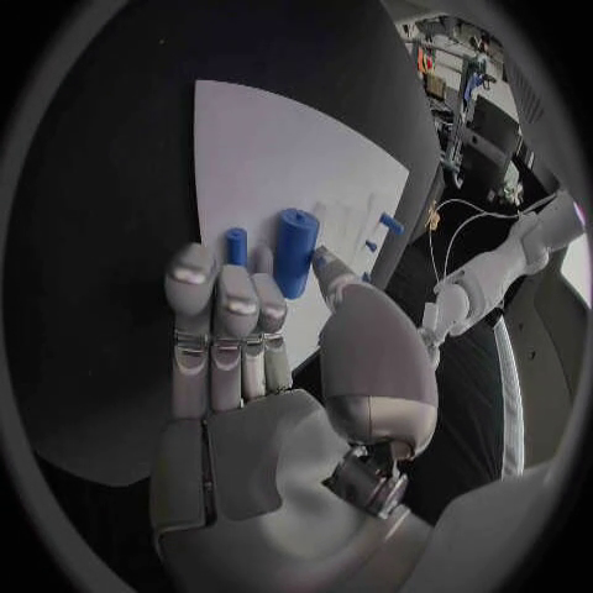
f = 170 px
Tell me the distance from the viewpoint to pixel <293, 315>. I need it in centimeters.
23.5 cm
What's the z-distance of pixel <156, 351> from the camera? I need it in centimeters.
11.8 cm
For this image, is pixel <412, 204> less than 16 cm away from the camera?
no
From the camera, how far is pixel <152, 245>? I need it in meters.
0.081 m
